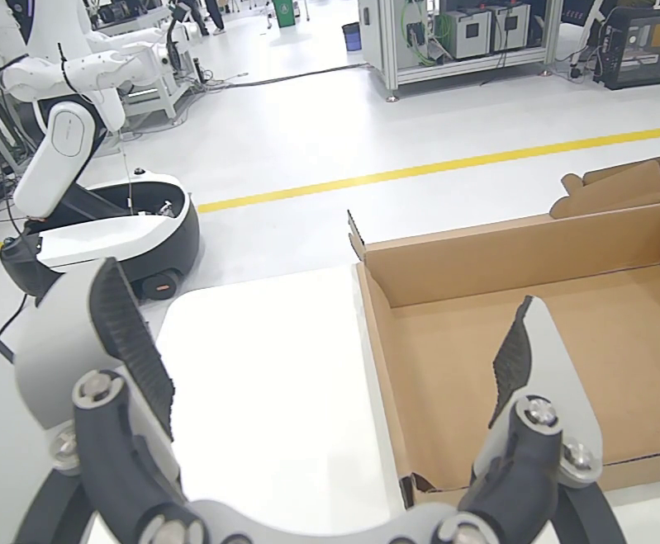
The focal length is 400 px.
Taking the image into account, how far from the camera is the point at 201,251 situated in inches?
72.17

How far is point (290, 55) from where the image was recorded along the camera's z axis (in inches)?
170.24

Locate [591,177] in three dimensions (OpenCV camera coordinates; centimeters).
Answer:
(35.2, -12.8, 53.1)

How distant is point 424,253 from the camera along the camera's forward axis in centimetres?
40.1

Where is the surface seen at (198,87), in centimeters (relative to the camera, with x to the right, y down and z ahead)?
(-129.6, -182.7, 385.1)

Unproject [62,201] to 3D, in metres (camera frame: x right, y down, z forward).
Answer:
(-1.026, -0.270, 1.462)

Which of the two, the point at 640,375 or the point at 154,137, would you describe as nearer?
the point at 640,375

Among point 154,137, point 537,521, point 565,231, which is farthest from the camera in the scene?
point 154,137

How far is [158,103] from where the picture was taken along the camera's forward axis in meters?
3.317

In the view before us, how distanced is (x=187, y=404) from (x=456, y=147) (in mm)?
2158

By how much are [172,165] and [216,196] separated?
2.248 feet

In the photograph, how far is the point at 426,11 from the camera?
2665mm

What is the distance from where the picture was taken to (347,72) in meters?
3.539

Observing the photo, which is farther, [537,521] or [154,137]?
[154,137]

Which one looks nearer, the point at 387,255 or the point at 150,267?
the point at 387,255

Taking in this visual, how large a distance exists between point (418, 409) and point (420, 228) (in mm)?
1457

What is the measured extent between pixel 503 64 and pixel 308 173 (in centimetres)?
171.3

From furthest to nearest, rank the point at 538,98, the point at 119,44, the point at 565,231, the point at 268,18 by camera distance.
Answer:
the point at 268,18 > the point at 538,98 > the point at 119,44 > the point at 565,231

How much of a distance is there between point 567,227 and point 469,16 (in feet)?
9.412

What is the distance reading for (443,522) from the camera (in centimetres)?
6.0

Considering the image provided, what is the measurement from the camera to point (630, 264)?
402 millimetres

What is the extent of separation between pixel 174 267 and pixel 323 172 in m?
1.029

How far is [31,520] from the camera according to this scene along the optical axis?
0.068m
